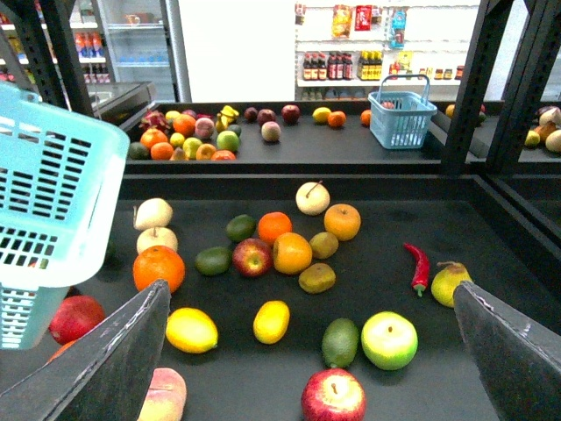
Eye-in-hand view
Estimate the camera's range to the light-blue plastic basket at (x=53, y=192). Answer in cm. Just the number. 53.6
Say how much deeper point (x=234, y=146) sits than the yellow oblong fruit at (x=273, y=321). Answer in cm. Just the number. 75.6
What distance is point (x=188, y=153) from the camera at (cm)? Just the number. 123.4
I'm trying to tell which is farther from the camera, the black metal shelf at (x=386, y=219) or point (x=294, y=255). black metal shelf at (x=386, y=219)
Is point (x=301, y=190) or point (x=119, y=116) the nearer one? point (x=301, y=190)
